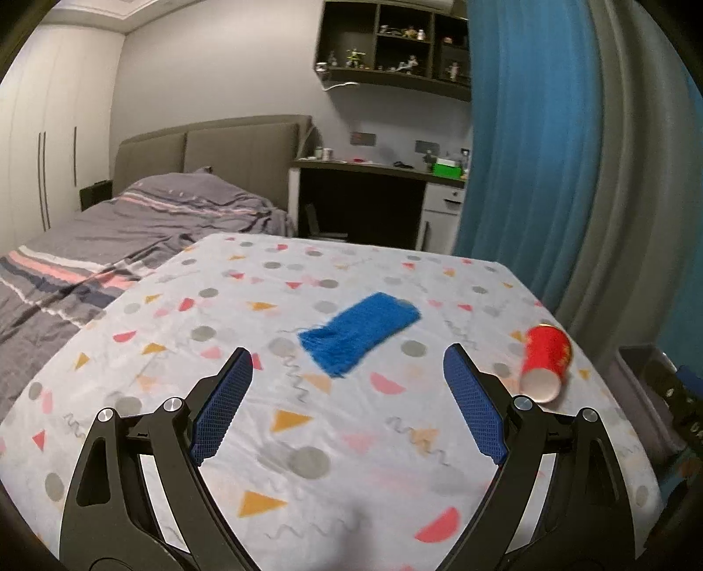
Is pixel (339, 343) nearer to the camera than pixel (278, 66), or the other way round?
pixel (339, 343)
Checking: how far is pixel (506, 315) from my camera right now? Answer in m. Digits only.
0.395
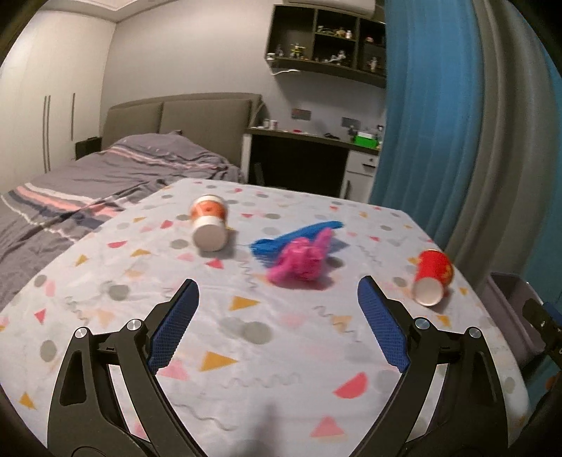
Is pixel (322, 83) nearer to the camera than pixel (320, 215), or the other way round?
pixel (320, 215)
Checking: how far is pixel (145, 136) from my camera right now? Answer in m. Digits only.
1.437
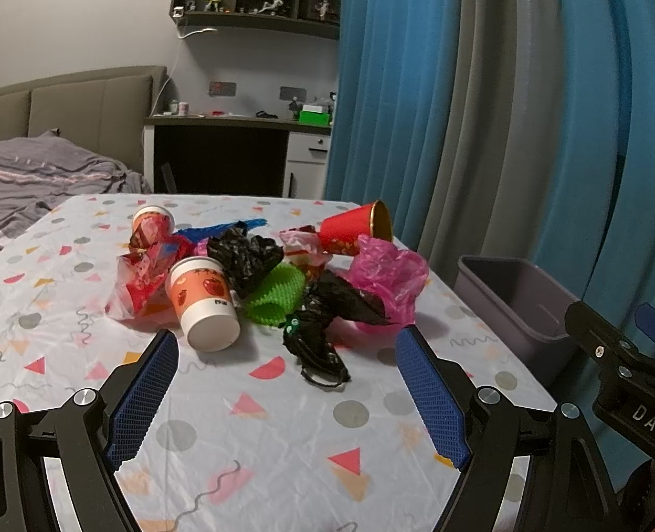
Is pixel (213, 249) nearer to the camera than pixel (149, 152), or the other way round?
pixel (213, 249)
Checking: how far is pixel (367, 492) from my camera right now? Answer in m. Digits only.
0.189
